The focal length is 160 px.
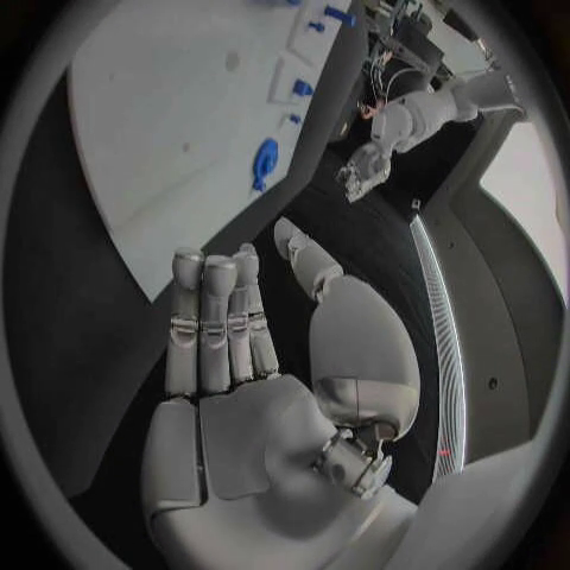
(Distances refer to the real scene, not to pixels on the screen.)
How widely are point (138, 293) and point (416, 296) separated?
1668 mm

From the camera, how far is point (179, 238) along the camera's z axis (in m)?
0.17

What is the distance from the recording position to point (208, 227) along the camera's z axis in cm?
22.2

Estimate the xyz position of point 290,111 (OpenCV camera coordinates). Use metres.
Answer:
(0.016, -0.246, 0.218)

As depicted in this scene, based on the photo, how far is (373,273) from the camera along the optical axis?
1.04 m

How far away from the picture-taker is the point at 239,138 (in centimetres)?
16.6

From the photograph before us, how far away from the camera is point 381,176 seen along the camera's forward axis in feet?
1.12

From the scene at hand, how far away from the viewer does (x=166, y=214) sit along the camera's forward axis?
131 millimetres

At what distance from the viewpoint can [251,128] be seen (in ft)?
0.56

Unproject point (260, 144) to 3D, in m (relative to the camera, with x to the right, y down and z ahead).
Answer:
(-0.033, -0.179, 0.216)

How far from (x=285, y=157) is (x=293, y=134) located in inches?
1.95

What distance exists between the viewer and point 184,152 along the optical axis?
4.22 inches

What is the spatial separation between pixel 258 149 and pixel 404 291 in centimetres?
137.6

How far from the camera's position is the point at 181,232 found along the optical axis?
6.63 inches

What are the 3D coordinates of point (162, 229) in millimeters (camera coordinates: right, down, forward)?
(-125, -45, 135)

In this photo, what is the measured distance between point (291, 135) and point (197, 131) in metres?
0.26
